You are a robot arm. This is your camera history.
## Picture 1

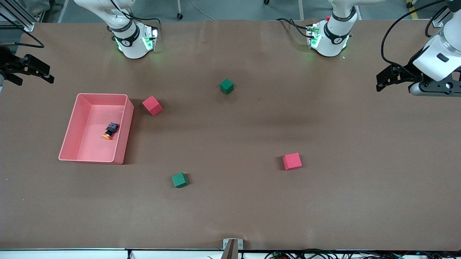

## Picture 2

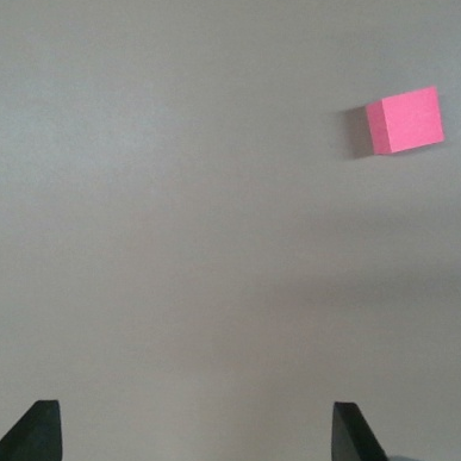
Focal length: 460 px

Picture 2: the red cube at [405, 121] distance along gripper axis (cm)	35.1
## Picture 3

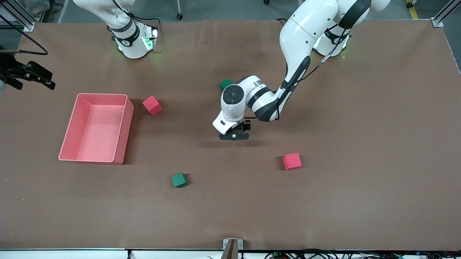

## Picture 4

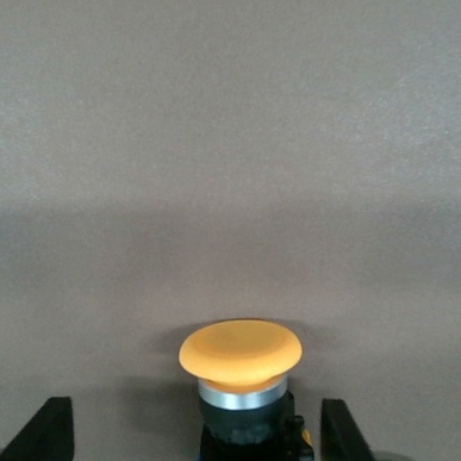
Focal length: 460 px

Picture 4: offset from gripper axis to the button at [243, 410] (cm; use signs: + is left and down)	[-1.6, -1.6]
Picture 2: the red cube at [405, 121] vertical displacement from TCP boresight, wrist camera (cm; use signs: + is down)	-17.5
